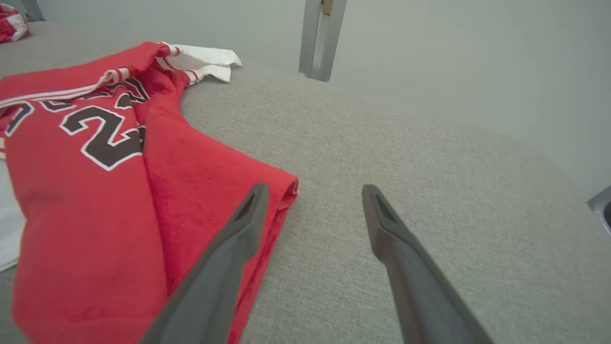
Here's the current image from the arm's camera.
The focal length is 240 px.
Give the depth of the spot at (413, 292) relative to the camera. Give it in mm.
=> 63 millimeters
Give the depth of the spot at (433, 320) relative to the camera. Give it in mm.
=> 56 millimeters
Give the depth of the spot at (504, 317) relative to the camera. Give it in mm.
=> 166 millimeters
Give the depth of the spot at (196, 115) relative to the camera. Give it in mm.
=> 261 millimeters
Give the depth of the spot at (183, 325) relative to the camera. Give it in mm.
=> 52 millimeters
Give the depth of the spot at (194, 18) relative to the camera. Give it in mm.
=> 662 millimeters
